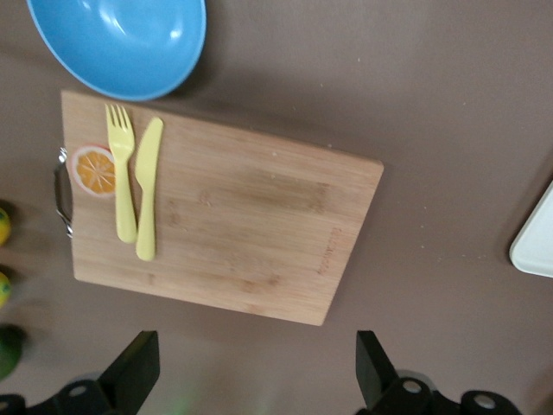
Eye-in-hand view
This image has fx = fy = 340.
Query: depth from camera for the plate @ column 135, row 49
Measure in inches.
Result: ~11.7 inches
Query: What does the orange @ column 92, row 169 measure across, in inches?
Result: ~1.8 inches
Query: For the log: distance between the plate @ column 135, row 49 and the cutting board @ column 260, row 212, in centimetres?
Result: ~19.8 centimetres
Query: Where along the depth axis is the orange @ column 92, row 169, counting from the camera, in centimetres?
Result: ~35.1 centimetres
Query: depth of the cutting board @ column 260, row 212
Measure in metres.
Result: ~0.376 metres
